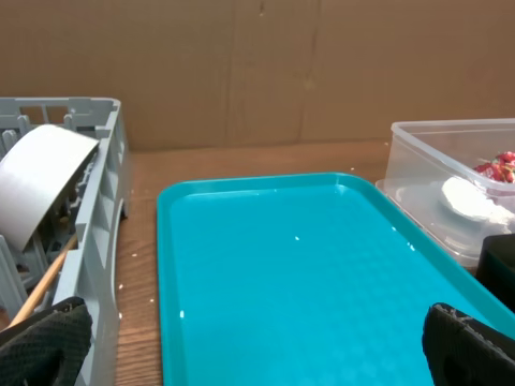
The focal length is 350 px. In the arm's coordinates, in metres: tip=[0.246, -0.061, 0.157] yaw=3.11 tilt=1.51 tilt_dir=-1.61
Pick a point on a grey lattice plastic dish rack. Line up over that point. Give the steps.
Grey lattice plastic dish rack: pixel (91, 219)
Spot straight below the gripper: below the image
Gap right in the image ~ -0.114 m
Gap up in the image ~ 0.141 m
Image right, in the arm's axes = (cos(yaw), sin(yaw)) = (cos(3.11), sin(3.11)) = (-1.000, 0.032)
Image up, in the arm's axes = (-sin(yaw), cos(yaw)) = (-0.032, -1.000)
Move = gap right * image right + gap up * image up = -0.114 * (-1.000, 0.032) + 0.141 * (-0.032, -1.000) = (0.109, -0.145) m
Goal = tip + move = (0.246, -0.061) + (0.109, -0.145) = (0.355, -0.206) m
Length of the move = sqrt(0.109**2 + (-0.145)**2) = 0.181 m
Lined up before moving (within 0.02 m)? 0.181 >= 0.02, so no
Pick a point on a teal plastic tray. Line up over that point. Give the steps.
Teal plastic tray: pixel (306, 277)
Spot straight below the gripper: below the image
Gap right in the image ~ 0.063 m
Gap up in the image ~ 0.199 m
Image right, in the arm's axes = (cos(yaw), sin(yaw)) = (cos(3.11), sin(3.11)) = (-1.000, 0.032)
Image up, in the arm's axes = (-sin(yaw), cos(yaw)) = (-0.032, -1.000)
Move = gap right * image right + gap up * image up = 0.063 * (-1.000, 0.032) + 0.199 * (-0.032, -1.000) = (-0.069, -0.197) m
Goal = tip + move = (0.246, -0.061) + (-0.069, -0.197) = (0.177, -0.258) m
Length of the move = sqrt((-0.069)**2 + (-0.197)**2) = 0.209 m
Lined up before moving (within 0.02 m)? 0.209 >= 0.02, so no
